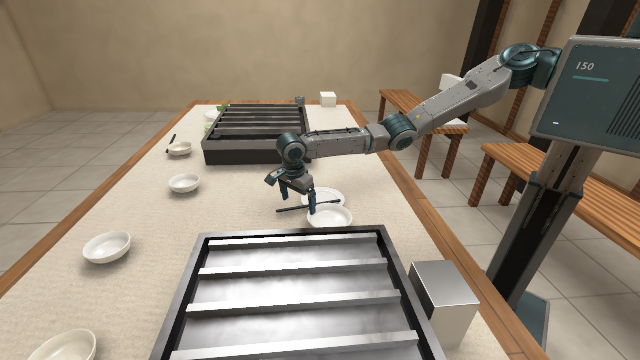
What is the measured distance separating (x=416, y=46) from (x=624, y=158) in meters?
3.029

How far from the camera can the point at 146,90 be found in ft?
14.643

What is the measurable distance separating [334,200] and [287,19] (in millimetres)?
3976

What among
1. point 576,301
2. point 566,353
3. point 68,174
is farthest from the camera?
point 68,174

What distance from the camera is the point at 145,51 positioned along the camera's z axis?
418.7 cm

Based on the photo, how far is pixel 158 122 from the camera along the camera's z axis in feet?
13.626

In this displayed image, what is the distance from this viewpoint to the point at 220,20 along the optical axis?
4085mm

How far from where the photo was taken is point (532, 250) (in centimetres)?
115.7

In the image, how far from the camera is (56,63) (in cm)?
414.7

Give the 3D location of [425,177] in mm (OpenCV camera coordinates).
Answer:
(1115, -26, 2944)

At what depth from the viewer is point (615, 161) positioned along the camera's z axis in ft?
9.126

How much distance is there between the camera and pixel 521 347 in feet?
2.155

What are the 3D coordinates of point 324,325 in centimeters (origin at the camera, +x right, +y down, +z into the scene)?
(0.9, 27.6, 52.8)

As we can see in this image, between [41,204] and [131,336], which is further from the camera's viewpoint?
[41,204]

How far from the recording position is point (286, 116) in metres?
1.540

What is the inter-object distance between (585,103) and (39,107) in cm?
614.2

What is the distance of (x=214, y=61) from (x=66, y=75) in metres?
2.229

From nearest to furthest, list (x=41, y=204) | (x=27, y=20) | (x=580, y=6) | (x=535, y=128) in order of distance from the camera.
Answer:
(x=535, y=128), (x=41, y=204), (x=580, y=6), (x=27, y=20)

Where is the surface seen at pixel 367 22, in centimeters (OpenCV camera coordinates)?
(73.3, -242.9, 429.5)

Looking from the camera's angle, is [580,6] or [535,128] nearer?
[535,128]

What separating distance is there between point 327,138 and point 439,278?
0.448 metres

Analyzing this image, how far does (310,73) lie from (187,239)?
13.652 ft
